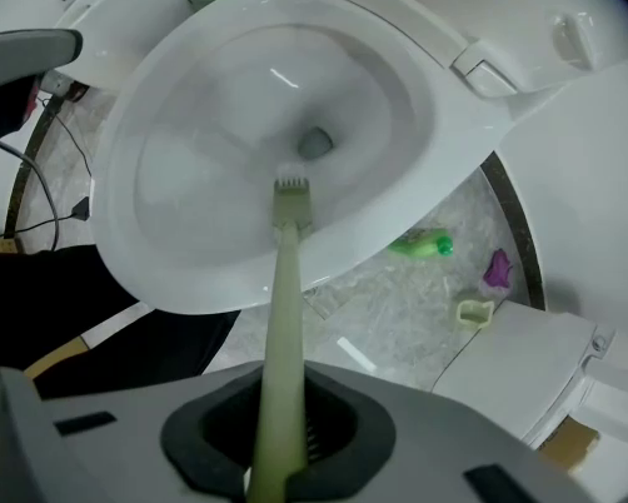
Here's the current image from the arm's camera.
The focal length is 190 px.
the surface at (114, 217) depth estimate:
0.137 meters.
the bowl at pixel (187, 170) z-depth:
0.241 meters.
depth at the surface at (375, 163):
0.284 meters.
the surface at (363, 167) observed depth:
0.299 meters.
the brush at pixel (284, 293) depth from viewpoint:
0.113 meters.
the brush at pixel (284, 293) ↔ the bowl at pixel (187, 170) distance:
0.263 meters.
